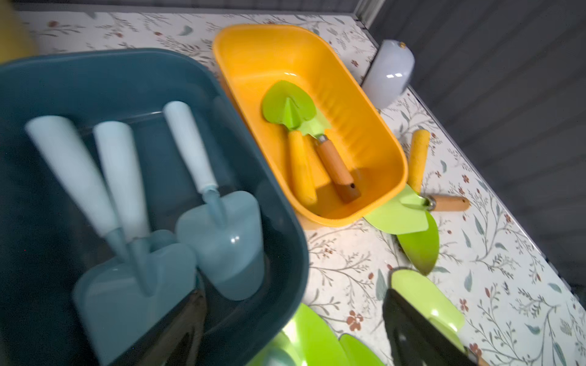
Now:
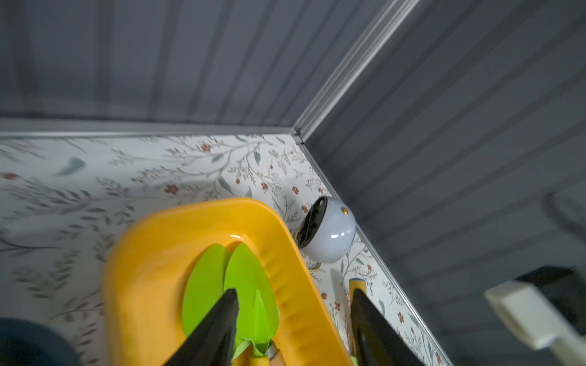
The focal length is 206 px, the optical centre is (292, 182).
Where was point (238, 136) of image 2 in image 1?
[298, 16]
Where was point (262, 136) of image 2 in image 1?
[320, 17]
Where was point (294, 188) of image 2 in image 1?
[353, 61]
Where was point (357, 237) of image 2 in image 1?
[422, 110]
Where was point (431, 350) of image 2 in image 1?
[499, 211]
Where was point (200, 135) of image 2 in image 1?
[266, 14]
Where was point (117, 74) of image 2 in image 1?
out of view
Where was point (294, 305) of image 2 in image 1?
[349, 128]
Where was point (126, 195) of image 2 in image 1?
hidden
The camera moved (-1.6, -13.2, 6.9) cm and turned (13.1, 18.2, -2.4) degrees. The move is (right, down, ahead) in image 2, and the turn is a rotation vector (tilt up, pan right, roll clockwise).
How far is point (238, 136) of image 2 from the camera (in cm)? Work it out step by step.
In image 1: (298, 16)
Lens distortion: small, but non-square pixels can throw off triangulation
Depth ≈ 38.5 cm
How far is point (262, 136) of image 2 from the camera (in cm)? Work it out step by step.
In image 1: (320, 17)
Lens distortion: small, but non-square pixels can throw off triangulation
Depth ≈ 43.1 cm
